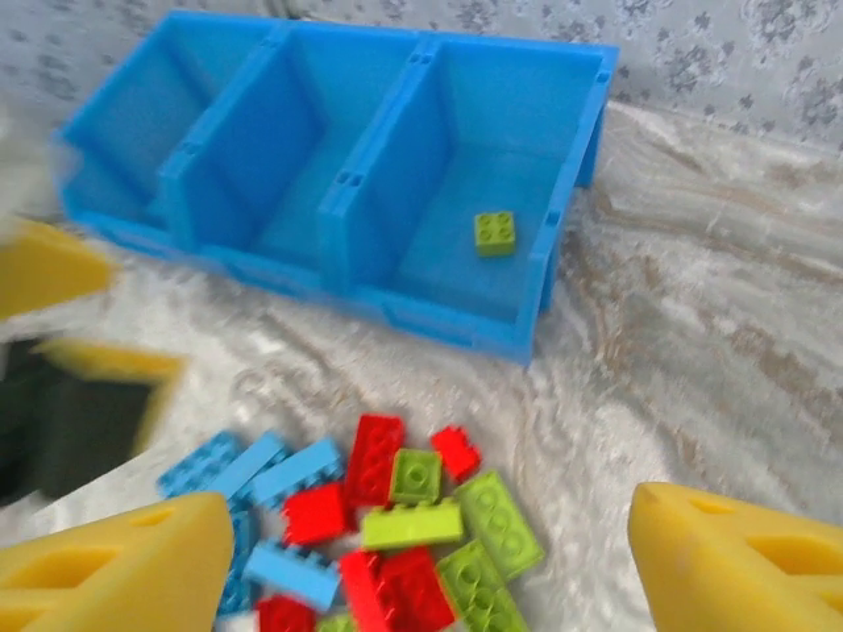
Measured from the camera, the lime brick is 43.6 centimetres away.
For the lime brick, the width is 3.5 centimetres.
